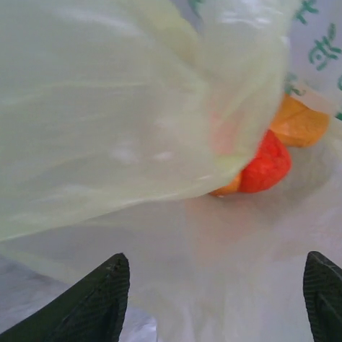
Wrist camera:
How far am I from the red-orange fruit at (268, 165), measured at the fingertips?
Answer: 16.4 centimetres.
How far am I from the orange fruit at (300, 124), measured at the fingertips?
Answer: 23.2 centimetres.
